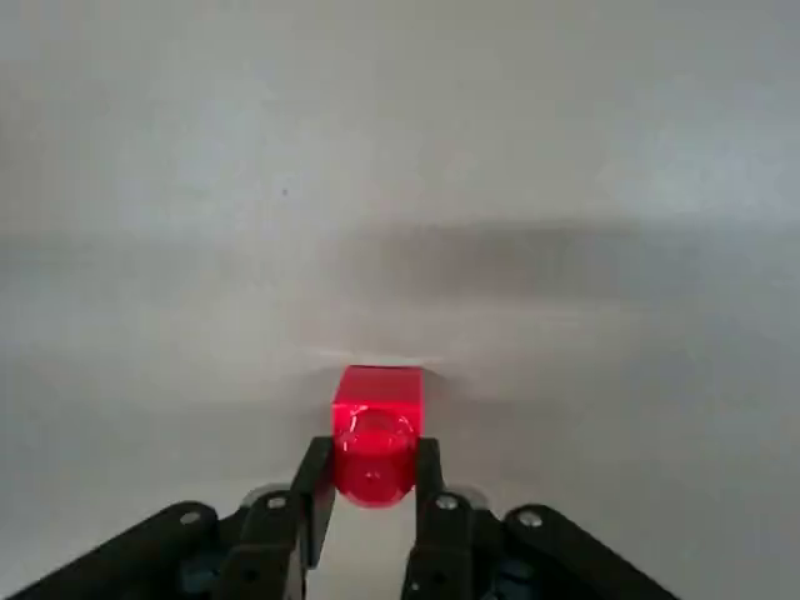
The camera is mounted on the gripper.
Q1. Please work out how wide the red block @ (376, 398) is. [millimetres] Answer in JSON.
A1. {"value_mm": 27}

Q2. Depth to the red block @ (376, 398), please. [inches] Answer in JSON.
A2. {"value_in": 6.3}

